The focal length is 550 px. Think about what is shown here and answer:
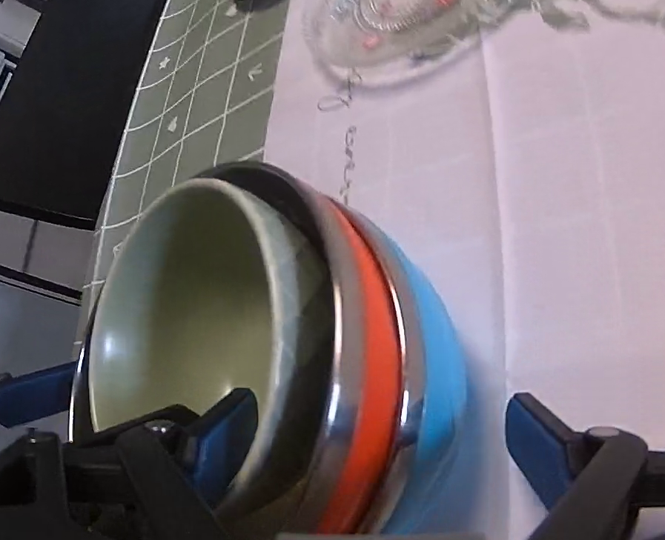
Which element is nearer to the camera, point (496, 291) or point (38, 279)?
point (496, 291)

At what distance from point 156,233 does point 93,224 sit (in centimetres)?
35.0

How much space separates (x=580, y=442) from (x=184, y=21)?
0.513 meters

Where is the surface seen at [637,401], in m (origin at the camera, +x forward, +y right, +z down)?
(0.145, 0.091, 0.040)

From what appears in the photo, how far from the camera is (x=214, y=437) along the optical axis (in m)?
0.105

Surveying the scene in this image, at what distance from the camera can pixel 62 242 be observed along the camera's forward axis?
5.785ft

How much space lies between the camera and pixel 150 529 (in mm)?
65

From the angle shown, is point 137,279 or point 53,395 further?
point 53,395

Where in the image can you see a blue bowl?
(436, 357)

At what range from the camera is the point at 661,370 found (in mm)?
143

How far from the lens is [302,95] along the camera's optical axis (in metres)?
0.305

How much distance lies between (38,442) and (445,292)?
0.154 m

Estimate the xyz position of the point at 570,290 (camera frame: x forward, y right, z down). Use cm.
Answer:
(17.1, 7.8, 0.7)

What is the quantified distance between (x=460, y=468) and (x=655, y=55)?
16.6cm

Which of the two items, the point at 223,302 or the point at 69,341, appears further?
the point at 69,341

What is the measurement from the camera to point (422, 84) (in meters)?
0.244

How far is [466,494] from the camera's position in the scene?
17.4 cm

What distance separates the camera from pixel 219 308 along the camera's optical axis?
170 millimetres

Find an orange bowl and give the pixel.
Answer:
(368, 364)
